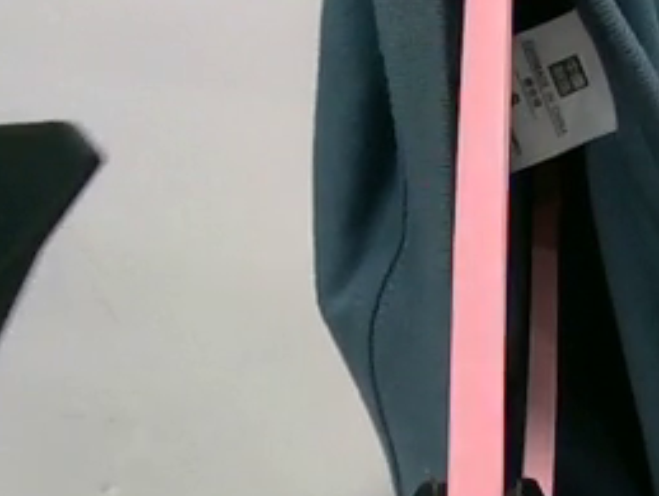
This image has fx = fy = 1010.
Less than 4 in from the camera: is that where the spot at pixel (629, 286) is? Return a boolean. false
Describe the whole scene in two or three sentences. A dark blue-green fabric item with visible seams fills the right side of the view, with a white printed label inside it. A long pink strip runs up and down in front of the fabric, and another, more shadowed pink strip is visible in the dark opening behind it. The left side is a plain pale surface, with a dark, blurry angular shape at the edge.
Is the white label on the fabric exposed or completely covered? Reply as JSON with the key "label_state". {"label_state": "exposed"}
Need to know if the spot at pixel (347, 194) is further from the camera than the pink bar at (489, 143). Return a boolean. true
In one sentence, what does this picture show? It shows a close view of a dark teal piece of fabric with a white label, pink strips running along it, and a pale surface beside it.
